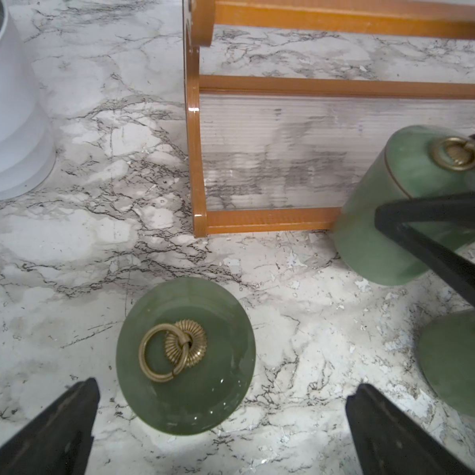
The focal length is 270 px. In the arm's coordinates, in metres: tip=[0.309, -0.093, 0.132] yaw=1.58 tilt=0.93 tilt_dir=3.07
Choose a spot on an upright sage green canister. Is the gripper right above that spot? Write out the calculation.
Upright sage green canister: pixel (187, 355)
Where the gripper would land: (212, 389)
Error right in the image ≈ -0.013 m
Error up in the image ≈ 0.014 m
Image right, in the arm's axes = (cos(yaw), sin(yaw)) = (cos(1.58), sin(1.58)) = (-0.009, 1.000)
Image up, in the arm's axes = (-sin(yaw), cos(yaw)) = (-1.000, -0.009)
Move = error right × image right + error up × image up = -0.013 × (-0.009, 1.000) + 0.014 × (-1.000, -0.009) = (-0.014, -0.013) m
Goal = tip + move = (0.309, -0.093) + (-0.014, -0.013) = (0.295, -0.106) m
Length of the move = √((-0.014)² + (-0.013)²) = 0.019 m
Lined up (within 0.02 m)? 0.019 < 0.02, so yes
